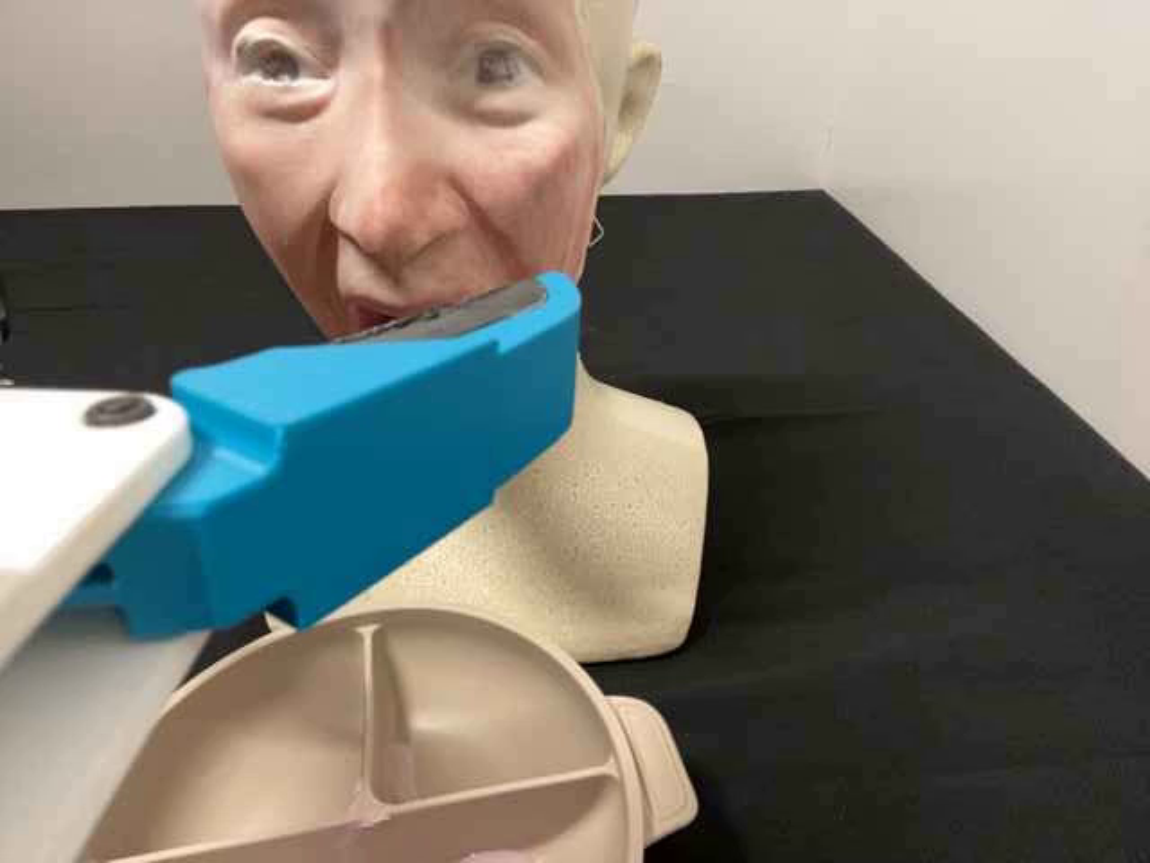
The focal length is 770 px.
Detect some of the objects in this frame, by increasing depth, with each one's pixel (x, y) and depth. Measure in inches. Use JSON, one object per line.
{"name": "mannequin head", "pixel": [392, 159], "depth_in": 7.7}
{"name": "beige divided plate", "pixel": [424, 736], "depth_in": 12.1}

